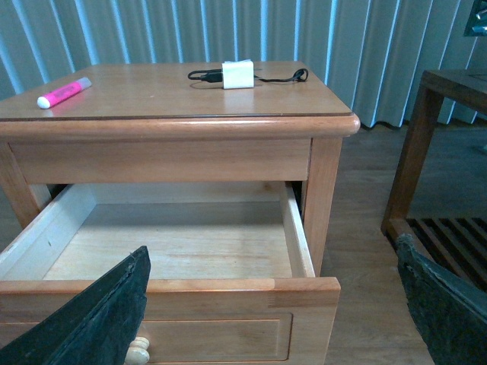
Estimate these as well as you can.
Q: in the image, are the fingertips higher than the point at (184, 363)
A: Yep
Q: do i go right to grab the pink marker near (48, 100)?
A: Nope
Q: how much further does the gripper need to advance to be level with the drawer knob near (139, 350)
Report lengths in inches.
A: 3.4 inches
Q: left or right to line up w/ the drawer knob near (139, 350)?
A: Left
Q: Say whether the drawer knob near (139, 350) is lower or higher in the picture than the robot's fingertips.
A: Lower
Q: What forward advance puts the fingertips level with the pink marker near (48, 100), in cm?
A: 31.7 centimeters
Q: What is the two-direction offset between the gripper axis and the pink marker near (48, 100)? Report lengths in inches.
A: Left by 10.4 inches, down by 1.2 inches
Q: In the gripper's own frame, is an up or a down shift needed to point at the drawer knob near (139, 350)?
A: Down
